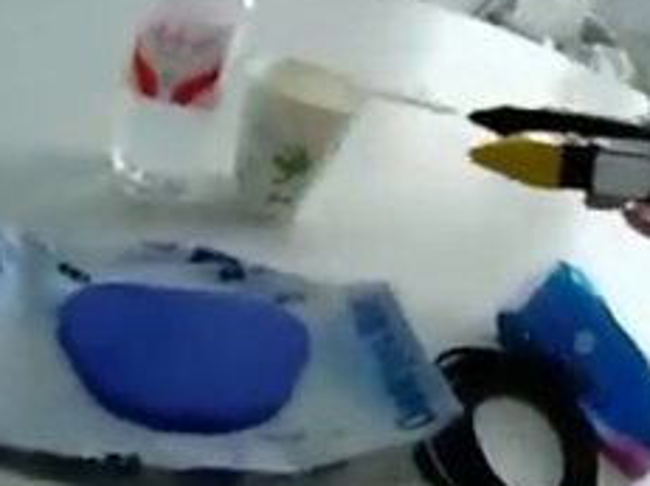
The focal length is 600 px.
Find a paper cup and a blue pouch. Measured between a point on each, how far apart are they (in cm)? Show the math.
Paper cup: pixel (299, 110), depth: about 29.9 cm
Blue pouch: pixel (637, 405), depth: about 30.0 cm
Difference across the image: about 24.9 cm
Depth difference = 30.0 - 29.9 = 0.1 cm
Distance = sqrt(difference across the image^2 + depth difference^2) = sqrt(24.9^2 + 0.1^2) = 24.9 cm
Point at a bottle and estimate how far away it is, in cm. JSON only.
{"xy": [181, 60], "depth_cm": 26.9}
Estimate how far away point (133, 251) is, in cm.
27.4
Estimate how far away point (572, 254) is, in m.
0.46
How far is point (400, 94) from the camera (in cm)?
60.5
